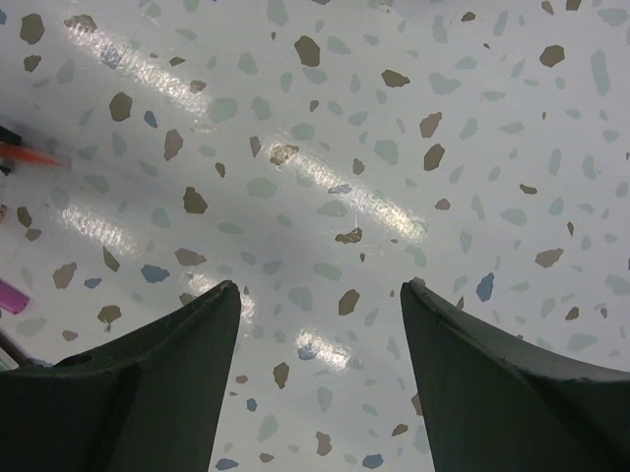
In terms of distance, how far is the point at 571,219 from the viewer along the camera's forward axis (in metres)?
0.286

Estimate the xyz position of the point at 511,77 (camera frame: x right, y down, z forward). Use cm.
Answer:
(13.4, -11.7, 27.2)

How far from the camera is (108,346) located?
8.5 centimetres

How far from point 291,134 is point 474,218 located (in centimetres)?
14.4

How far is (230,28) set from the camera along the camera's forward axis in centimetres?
25.5

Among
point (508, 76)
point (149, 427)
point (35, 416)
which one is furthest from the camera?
point (508, 76)

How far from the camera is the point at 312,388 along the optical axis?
282mm

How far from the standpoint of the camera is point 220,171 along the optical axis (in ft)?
0.863

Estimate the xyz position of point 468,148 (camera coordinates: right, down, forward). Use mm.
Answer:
(103, -66, 275)

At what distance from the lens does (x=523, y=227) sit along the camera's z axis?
0.283 m

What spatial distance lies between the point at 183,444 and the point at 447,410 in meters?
0.065

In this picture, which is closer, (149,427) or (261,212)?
(149,427)

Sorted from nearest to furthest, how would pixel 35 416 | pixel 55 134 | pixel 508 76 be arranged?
pixel 35 416
pixel 55 134
pixel 508 76

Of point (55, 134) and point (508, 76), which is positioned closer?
point (55, 134)

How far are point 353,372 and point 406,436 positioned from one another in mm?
66

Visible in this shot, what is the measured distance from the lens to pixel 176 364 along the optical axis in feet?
0.286

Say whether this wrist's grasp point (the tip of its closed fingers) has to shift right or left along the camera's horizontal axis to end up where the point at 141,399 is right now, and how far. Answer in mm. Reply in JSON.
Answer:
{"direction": "left", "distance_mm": 32}

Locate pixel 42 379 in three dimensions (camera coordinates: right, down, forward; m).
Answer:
(-0.034, 0.016, 0.046)

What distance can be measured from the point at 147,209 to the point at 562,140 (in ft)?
0.982

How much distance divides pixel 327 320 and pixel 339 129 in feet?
0.441

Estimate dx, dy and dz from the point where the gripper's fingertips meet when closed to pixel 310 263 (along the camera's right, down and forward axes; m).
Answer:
(-0.007, -0.003, 0.124)

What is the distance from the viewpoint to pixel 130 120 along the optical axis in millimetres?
255

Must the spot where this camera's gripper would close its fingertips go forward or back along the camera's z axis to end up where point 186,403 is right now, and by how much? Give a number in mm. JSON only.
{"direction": "back", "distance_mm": 56}

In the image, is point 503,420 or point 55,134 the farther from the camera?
point 55,134

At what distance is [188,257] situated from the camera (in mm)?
266

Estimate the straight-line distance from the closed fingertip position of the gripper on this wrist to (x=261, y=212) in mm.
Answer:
131

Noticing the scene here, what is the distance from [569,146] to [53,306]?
0.383m
